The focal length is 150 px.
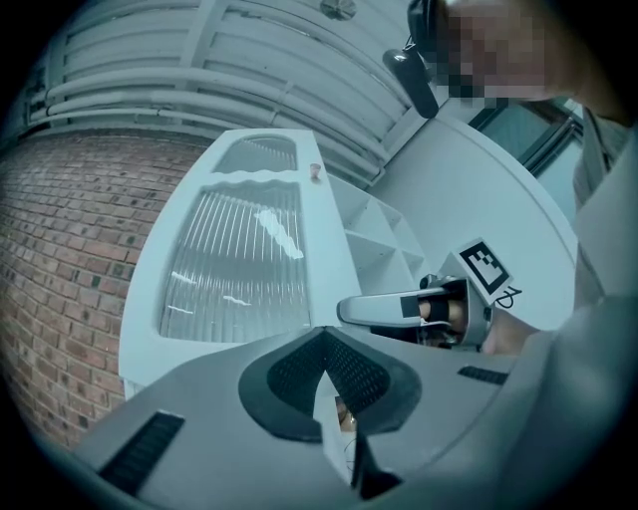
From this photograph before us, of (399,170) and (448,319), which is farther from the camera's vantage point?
(399,170)

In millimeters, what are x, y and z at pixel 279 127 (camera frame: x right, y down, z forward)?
(-278, -851, 811)

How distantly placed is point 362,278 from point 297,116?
3.767 ft

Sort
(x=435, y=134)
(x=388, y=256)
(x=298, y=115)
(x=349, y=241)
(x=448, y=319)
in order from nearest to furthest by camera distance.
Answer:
(x=448, y=319) < (x=349, y=241) < (x=388, y=256) < (x=298, y=115) < (x=435, y=134)

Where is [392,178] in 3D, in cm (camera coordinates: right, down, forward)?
(69.8, -74.0, 131.1)

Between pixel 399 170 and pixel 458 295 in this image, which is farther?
pixel 399 170

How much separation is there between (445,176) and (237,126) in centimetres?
152.1

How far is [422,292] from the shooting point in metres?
0.12

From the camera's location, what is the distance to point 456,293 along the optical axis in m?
0.11

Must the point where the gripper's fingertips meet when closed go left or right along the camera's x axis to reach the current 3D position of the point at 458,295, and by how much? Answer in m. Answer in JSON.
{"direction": "right", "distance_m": 0.127}

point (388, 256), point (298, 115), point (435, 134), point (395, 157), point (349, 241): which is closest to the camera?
point (349, 241)

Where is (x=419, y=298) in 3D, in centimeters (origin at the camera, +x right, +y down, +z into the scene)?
(8.9, 4.0, 11.9)

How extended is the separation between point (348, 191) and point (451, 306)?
65.1 cm

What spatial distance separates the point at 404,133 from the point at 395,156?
0.25 meters

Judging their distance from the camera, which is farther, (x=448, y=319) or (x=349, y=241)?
(x=349, y=241)

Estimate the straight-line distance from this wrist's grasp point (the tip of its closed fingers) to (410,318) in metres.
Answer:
0.07

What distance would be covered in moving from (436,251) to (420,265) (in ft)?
1.18

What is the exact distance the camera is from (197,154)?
2.135ft

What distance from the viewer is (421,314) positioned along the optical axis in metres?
0.12

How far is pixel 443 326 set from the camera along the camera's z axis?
114mm

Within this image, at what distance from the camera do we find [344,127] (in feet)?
2.86

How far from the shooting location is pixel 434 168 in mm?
947

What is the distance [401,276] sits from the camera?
530 millimetres

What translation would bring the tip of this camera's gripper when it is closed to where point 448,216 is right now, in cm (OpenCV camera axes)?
(87.7, -31.3, 74.2)

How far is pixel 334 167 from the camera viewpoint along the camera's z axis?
3.913 feet

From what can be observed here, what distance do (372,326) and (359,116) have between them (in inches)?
66.64
